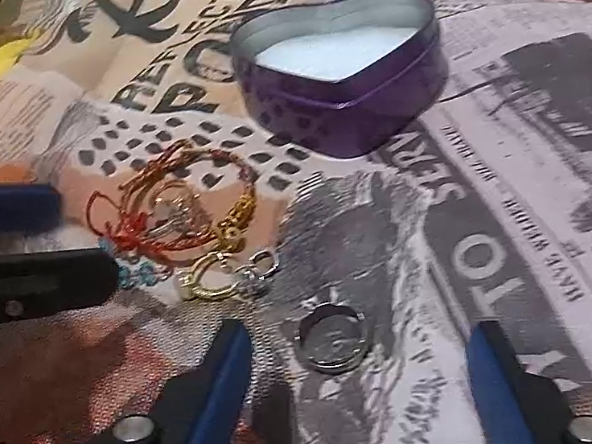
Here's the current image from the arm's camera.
Tell me the width of the jewelry at column 331, row 341 in the real world. (Unit: centimeters) -> 2.3
distance from camera to the jewelry at column 331, row 341 (centimeters)? -> 14.6
